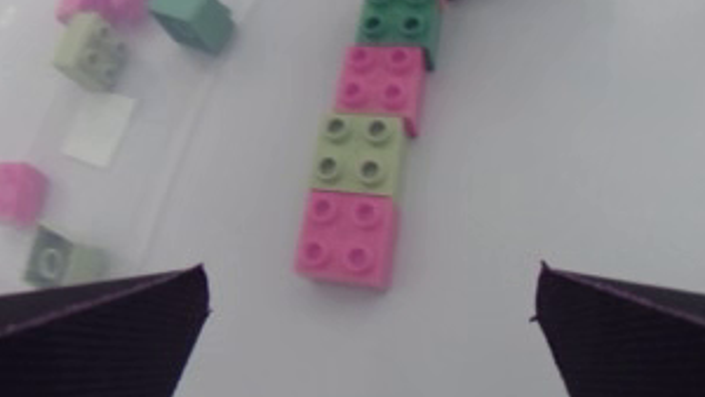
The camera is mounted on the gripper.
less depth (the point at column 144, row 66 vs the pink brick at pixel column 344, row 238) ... pink brick at pixel column 344, row 238
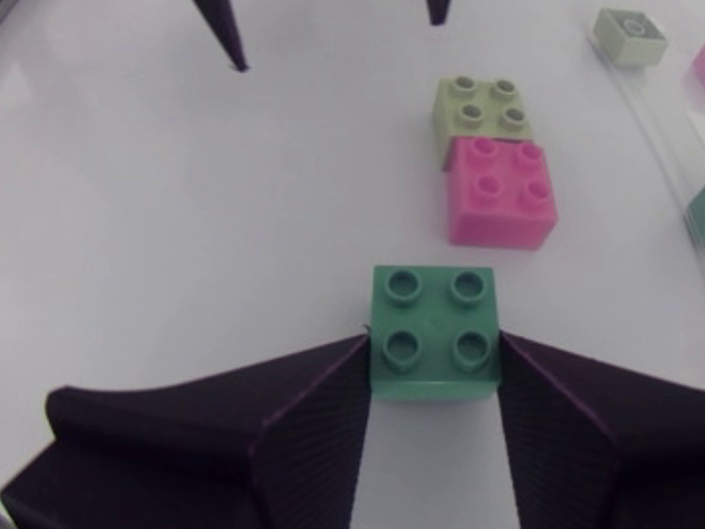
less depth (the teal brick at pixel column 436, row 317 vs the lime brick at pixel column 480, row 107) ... teal brick
